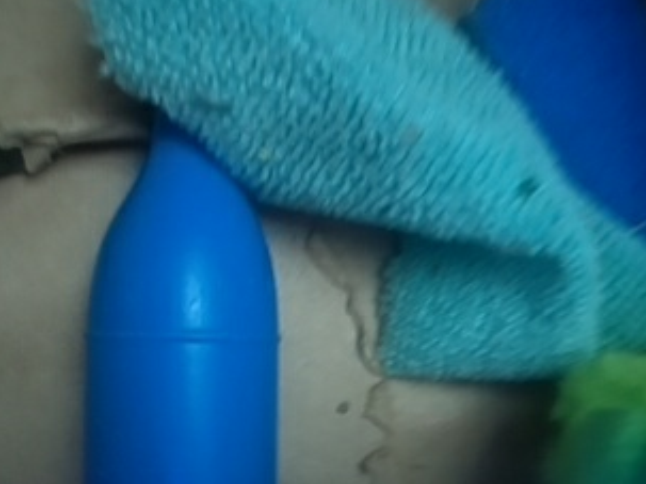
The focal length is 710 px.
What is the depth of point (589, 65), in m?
0.12
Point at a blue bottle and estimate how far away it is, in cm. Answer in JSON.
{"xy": [182, 406], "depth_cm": 11.3}
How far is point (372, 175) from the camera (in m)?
0.11
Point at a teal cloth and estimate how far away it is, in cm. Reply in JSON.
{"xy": [248, 18], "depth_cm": 10.2}
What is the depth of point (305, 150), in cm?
11.1
